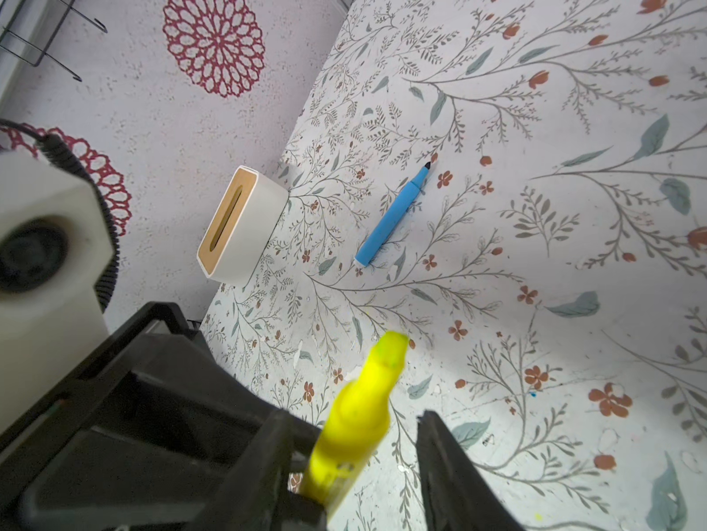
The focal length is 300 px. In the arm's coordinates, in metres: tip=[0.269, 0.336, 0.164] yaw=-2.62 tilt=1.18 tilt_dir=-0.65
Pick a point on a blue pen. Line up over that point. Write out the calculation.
Blue pen: at (412, 189)
Spot straight below the gripper: (351, 427)
Error right in the image ≈ -0.034 m (as if seen from straight overhead; perspective puts the point's pixel right of the landing spot)
Error up in the image ≈ 0.204 m
Image right, in the arm's axes = (cos(yaw), sin(yaw)) = (cos(-2.62), sin(-2.62)) = (-0.867, -0.498)
Image up, in the arm's axes = (-sin(yaw), cos(yaw)) = (0.498, -0.867)
Move = error right × image right + error up × image up = -0.034 × (-0.867, -0.498) + 0.204 × (0.498, -0.867) = (0.131, -0.160) m
Goal = tip + move = (0.269, 0.336) + (0.131, -0.160) = (0.400, 0.176) m
Length of the move = √(0.131² + (-0.160)²) = 0.207 m
Lined up already (within 0.02 m)? 0.207 ≥ 0.02, so no
